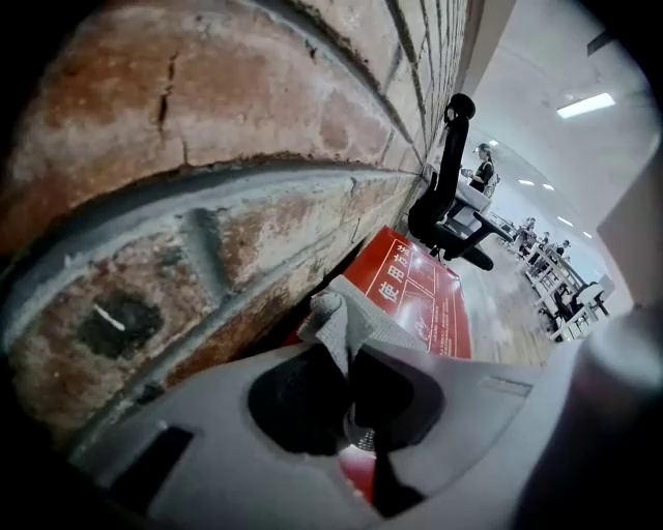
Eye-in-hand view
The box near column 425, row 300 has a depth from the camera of 17.8 centimetres.
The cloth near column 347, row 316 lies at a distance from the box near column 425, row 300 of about 13.0 centimetres.
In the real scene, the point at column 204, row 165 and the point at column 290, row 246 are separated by 6.6 centimetres, point to point.
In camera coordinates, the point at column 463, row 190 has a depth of 97.3 centimetres.
